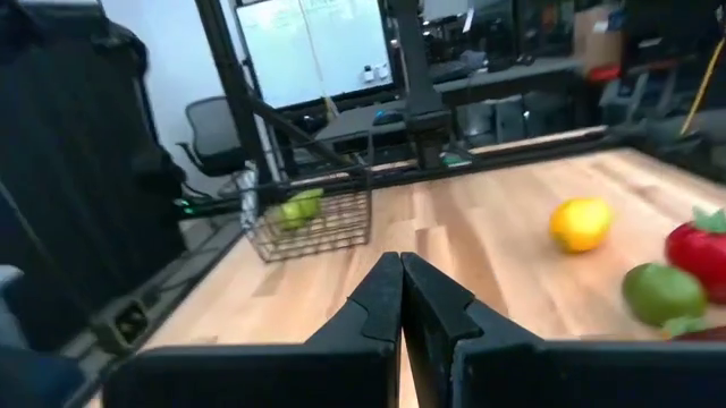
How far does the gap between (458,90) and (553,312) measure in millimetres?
800

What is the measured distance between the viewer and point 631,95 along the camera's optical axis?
2928 millimetres

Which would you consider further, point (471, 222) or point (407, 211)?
point (407, 211)

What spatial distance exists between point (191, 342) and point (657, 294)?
0.45 meters

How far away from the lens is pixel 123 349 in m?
0.39

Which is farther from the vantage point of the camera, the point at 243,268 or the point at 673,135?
the point at 673,135

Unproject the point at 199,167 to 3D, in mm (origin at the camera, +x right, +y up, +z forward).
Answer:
(-1635, 365, 3492)

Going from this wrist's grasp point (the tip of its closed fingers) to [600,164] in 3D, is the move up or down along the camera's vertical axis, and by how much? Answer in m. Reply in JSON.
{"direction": "up", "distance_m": 0.090}

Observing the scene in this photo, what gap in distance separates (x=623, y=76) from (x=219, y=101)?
10.336 feet

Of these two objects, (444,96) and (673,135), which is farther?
(444,96)

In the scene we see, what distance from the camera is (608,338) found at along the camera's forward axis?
296 millimetres

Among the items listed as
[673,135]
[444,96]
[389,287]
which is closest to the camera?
[389,287]

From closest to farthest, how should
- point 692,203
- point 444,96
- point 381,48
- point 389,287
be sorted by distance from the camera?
point 389,287
point 692,203
point 444,96
point 381,48

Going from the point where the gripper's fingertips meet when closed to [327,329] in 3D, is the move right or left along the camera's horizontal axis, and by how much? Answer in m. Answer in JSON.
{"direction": "left", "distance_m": 0.018}

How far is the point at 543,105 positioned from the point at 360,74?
5.154 ft

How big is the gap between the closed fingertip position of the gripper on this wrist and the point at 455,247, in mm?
387

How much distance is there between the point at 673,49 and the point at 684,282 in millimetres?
2534

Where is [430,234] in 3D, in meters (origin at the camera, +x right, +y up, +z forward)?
(0.087, -0.042, 0.534)

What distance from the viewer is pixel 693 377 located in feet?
0.12

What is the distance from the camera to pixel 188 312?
0.47 meters

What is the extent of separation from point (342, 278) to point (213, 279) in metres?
0.21

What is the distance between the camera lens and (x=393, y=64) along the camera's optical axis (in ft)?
10.68

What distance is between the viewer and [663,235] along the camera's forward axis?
40.9 cm

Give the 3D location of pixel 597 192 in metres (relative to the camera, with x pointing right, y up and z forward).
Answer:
(0.341, 0.020, 0.547)

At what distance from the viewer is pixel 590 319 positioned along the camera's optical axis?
0.32m

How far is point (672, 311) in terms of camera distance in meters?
0.28

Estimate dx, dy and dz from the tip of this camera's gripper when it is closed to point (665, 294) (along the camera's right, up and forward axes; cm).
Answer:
(21.7, -5.0, 17.0)
